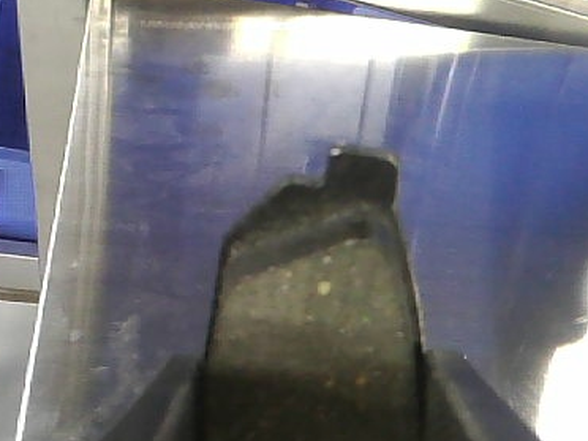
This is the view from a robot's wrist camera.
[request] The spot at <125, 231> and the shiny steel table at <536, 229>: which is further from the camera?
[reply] The shiny steel table at <536, 229>.
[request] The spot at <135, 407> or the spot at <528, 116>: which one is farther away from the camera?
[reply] The spot at <528, 116>.
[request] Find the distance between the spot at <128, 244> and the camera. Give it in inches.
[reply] 15.4 in.
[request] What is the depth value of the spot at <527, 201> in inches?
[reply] 19.1 in.
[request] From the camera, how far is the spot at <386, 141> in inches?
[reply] 19.4 in.
